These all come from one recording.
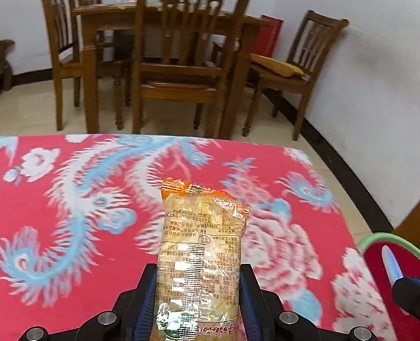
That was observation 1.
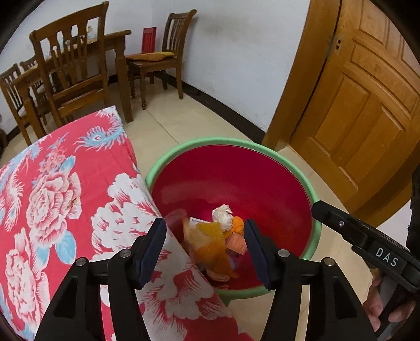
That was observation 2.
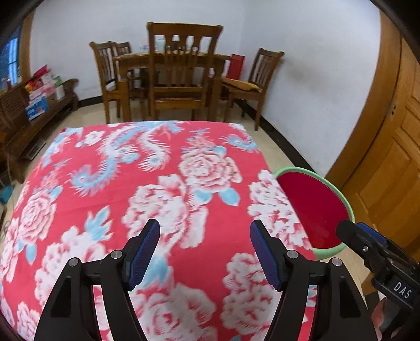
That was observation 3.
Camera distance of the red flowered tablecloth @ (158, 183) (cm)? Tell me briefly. 26.1 cm from the camera.
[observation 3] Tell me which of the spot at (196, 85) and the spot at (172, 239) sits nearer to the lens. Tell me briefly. Closer: the spot at (172, 239)
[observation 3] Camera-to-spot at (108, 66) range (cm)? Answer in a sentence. It's 103.3 cm away.
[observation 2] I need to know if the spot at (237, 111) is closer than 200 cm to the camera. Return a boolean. true
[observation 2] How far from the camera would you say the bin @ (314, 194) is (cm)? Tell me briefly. Around 19.8 cm.
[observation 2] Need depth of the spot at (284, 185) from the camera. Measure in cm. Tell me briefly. 26.4 cm or so.
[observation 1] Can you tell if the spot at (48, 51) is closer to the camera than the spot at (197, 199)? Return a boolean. false
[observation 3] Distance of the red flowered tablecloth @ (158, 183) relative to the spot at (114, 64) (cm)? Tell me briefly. Looks like 166.9 cm.
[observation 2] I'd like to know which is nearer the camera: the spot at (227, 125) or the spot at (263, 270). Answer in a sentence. The spot at (263, 270) is nearer.
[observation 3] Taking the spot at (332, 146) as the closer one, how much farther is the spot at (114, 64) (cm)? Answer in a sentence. My estimate is 21.1 cm.
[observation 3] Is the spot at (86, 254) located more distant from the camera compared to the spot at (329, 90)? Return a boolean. false
